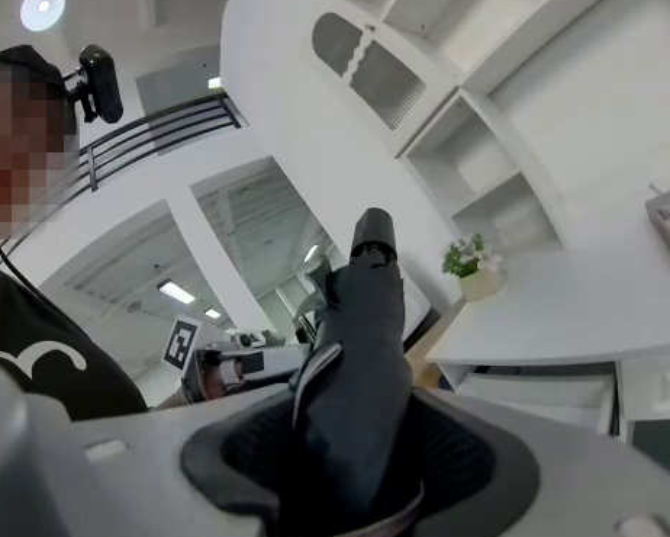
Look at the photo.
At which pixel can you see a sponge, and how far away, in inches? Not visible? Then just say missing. missing
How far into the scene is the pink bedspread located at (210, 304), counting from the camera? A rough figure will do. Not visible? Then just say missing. missing
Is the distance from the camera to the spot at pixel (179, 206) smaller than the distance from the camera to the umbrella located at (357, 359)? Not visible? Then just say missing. No.
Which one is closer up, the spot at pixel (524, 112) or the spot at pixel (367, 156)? The spot at pixel (524, 112).
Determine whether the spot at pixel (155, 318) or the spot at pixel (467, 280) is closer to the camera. The spot at pixel (467, 280).
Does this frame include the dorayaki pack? No.
